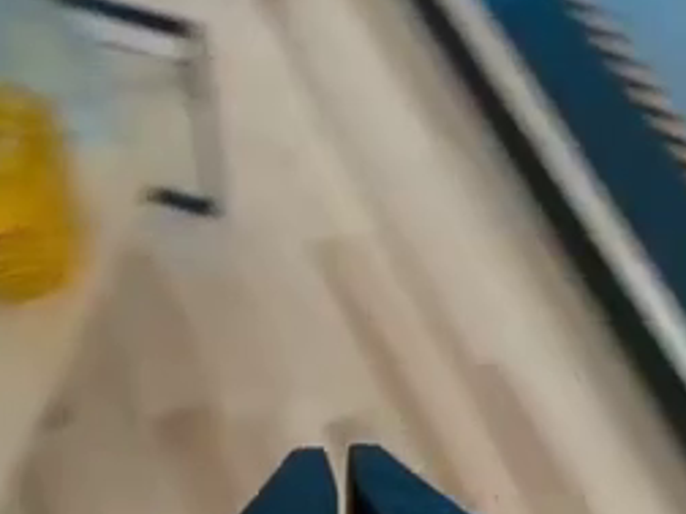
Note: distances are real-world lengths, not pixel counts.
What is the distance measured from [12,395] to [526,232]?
0.344 meters

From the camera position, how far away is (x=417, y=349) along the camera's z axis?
0.544 meters

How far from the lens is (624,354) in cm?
54.8

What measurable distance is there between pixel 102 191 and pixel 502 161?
0.951 ft

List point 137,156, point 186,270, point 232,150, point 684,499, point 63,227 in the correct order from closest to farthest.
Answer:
1. point 63,227
2. point 137,156
3. point 684,499
4. point 186,270
5. point 232,150

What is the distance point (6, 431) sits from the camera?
0.361 meters

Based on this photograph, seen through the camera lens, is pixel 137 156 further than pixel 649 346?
No

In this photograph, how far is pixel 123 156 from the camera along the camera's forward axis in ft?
1.383

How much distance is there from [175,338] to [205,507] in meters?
0.106

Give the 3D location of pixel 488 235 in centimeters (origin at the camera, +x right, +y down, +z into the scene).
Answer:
(9.1, -1.3, 58.0)

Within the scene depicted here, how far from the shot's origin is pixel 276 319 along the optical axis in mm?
547

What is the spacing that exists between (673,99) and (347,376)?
1.342m

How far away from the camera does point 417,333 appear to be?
548 mm

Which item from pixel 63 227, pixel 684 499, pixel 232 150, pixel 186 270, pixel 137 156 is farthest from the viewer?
pixel 232 150

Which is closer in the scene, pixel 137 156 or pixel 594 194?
pixel 137 156

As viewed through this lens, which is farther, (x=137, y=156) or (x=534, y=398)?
(x=534, y=398)

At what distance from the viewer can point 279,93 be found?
0.619 m

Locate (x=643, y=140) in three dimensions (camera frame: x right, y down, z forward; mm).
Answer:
(519, -200, 1625)

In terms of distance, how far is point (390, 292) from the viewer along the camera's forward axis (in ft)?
1.835

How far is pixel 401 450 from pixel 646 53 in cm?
140.8

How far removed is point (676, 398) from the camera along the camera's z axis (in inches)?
20.82

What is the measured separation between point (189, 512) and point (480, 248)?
0.803ft

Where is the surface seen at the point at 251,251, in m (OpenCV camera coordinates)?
(-0.059, -0.003, 0.566)
